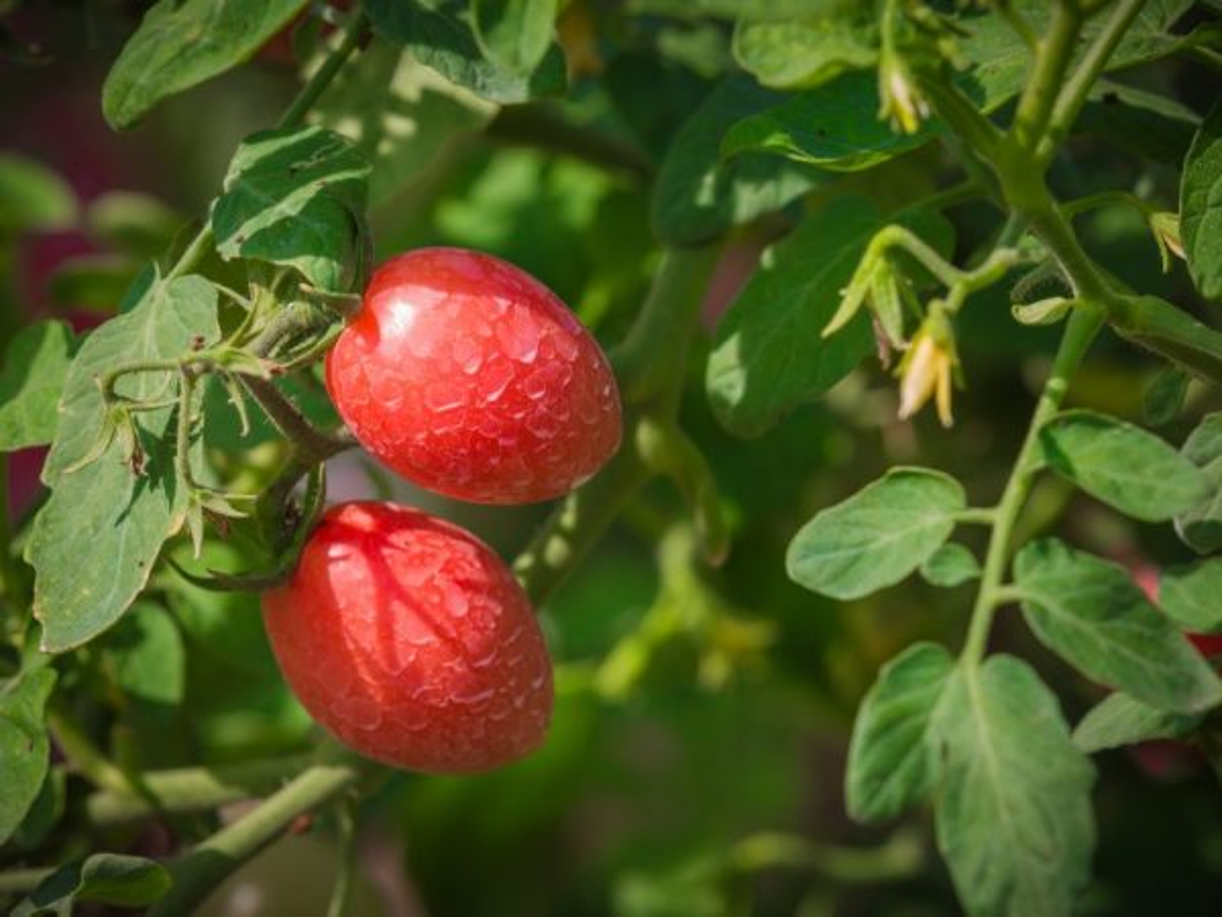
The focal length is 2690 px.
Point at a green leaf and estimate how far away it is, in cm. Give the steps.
Position in the image: (108, 492)
Opposite edges: (60, 651), (165, 284)
Apparent size = √((165 − 60)² + (651 − 284)²) = 382 px
Actual size ≈ 5.5 cm
Depth = focal length × actual size ÷ apparent size = 2690 × 5.5 ÷ 382 = 38.7 cm
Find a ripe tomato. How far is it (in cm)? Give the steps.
Position in the image: (475, 380)
Opposite edges: (357, 316), (614, 453)
Apparent size = √((614 − 357)² + (453 − 316)²) = 291 px
Actual size ≈ 4.2 cm
Depth = focal length × actual size ÷ apparent size = 2690 × 4.2 ÷ 291 = 38.8 cm
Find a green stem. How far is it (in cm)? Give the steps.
Position in the image: (1025, 477)
Opposite edges: (964, 661), (1086, 306)
Apparent size = √((1086 − 964)² + (661 − 306)²) = 375 px
Actual size ≈ 5.3 cm
Depth = focal length × actual size ÷ apparent size = 2690 × 5.3 ÷ 375 = 38.0 cm
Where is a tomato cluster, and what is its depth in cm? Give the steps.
Position in the image: (422, 575)
Opposite edges: (394, 763), (491, 257)
Apparent size = √((491 − 394)² + (763 − 257)²) = 515 px
Actual size ≈ 7.8 cm
Depth = focal length × actual size ÷ apparent size = 2690 × 7.8 ÷ 515 = 40.7 cm
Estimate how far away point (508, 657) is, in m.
0.415
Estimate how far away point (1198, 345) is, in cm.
38.7
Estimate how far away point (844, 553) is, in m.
0.385
